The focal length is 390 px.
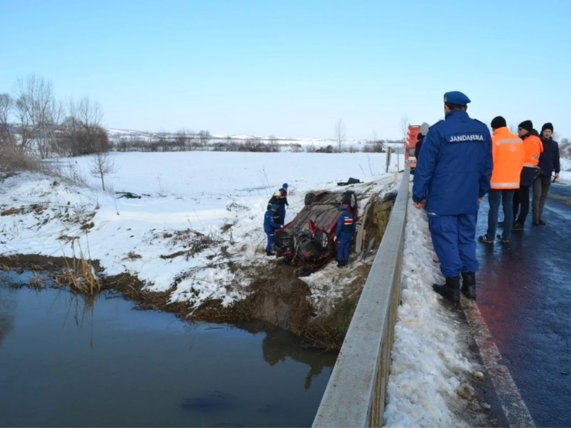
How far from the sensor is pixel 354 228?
27.7ft

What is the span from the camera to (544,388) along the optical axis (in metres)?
2.80

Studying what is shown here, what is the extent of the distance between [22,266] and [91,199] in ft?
18.2

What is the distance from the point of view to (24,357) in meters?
7.62

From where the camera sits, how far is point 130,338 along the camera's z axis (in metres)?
8.30

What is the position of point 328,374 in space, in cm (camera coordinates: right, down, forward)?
(75, 278, 683)

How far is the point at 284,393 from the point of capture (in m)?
6.29

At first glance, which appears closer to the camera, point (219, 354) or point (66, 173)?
point (219, 354)

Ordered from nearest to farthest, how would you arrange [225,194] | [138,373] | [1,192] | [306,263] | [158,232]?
[138,373]
[306,263]
[158,232]
[1,192]
[225,194]

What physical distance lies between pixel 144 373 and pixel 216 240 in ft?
19.7

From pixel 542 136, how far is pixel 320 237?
5176 mm

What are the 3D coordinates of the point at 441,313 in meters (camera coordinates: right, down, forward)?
(1.54, 0.98, 3.87)

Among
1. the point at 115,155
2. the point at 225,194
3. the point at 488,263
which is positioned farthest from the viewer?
the point at 115,155

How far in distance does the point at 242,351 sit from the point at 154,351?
172 centimetres

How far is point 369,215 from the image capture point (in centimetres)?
987

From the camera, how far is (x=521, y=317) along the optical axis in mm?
3944

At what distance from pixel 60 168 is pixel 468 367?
29100 millimetres

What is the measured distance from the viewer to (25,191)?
18.9 m

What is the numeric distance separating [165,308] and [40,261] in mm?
6527

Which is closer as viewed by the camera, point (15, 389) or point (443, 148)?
point (443, 148)

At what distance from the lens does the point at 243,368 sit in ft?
23.0

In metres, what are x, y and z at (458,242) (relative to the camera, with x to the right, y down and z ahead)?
(1.88, 0.31, 4.27)

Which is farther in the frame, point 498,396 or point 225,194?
point 225,194
